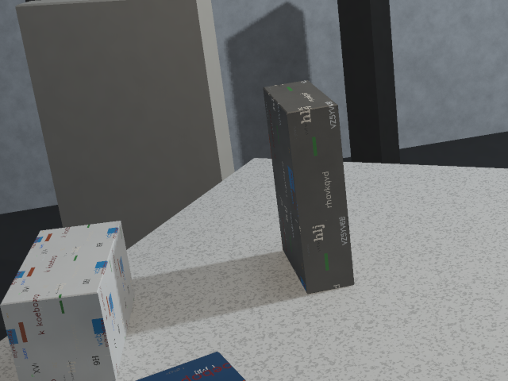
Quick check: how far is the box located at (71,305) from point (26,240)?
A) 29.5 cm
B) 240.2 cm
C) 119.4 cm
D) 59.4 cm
B)
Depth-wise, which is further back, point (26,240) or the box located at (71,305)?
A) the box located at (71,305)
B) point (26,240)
B)
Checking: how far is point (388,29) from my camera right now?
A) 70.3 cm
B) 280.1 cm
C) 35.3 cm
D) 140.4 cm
B)
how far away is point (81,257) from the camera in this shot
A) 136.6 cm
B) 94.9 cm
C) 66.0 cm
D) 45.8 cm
C)
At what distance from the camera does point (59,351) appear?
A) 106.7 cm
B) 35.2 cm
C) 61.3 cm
C)
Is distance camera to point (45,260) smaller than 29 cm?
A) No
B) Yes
A)
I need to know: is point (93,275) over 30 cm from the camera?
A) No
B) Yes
B)
